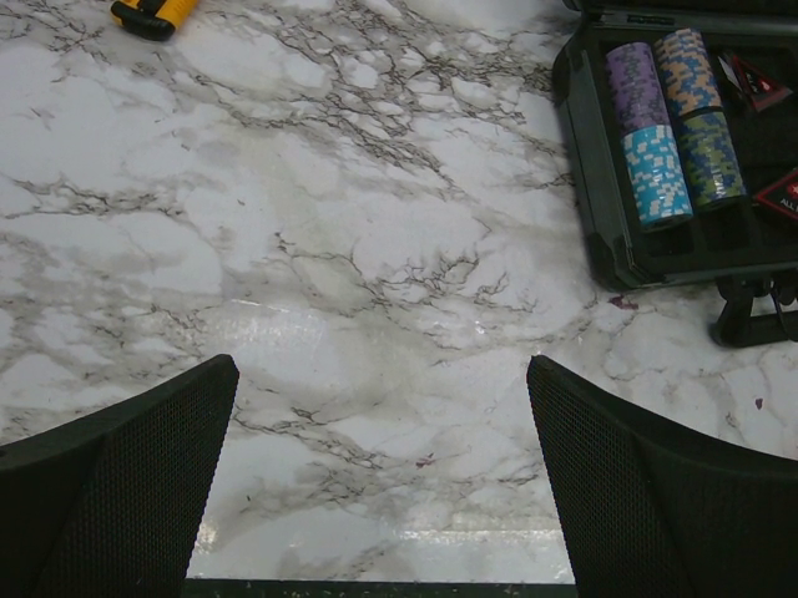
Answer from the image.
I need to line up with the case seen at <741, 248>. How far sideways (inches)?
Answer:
10.3 inches right
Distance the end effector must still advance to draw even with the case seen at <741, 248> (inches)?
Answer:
7.3 inches
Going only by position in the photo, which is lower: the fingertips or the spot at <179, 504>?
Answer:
the spot at <179, 504>
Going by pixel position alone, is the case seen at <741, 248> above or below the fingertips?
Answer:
above
